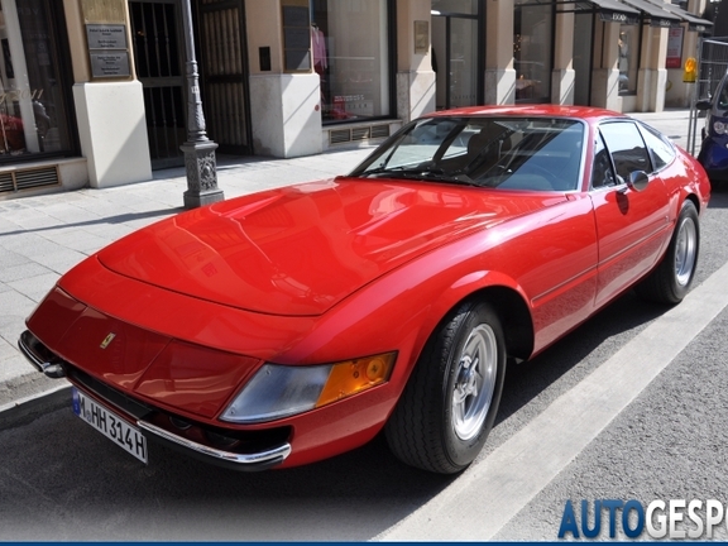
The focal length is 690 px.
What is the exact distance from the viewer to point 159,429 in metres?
2.41

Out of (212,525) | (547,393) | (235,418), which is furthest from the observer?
(547,393)

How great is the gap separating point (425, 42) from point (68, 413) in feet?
40.1

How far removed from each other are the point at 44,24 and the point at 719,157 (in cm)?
933

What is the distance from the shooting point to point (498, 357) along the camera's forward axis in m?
3.10

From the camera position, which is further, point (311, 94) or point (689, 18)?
point (689, 18)

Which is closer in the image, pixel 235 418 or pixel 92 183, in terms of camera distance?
pixel 235 418

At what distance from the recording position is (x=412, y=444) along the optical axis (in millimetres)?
2684

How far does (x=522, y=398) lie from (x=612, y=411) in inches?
17.7

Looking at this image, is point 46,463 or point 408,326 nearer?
point 408,326

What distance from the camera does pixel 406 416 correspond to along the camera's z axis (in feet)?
8.67

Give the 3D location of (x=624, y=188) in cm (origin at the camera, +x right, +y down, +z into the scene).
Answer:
(154, -50, 410)

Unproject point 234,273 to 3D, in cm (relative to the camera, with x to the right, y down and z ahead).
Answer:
(-53, 0, 281)

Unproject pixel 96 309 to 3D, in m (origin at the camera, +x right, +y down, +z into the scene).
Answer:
(-1.08, 0.15, 2.80)

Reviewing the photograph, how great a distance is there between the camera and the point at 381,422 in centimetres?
254

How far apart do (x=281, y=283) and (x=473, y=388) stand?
3.18 ft

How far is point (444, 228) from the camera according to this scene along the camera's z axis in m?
3.11

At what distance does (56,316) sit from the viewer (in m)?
2.96

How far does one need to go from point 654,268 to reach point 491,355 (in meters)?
2.17

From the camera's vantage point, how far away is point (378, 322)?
8.13 feet

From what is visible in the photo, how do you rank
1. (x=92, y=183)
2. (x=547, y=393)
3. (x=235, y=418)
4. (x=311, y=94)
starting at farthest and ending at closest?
(x=311, y=94) > (x=92, y=183) > (x=547, y=393) > (x=235, y=418)

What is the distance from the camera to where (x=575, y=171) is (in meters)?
3.86

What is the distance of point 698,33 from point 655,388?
26.5m
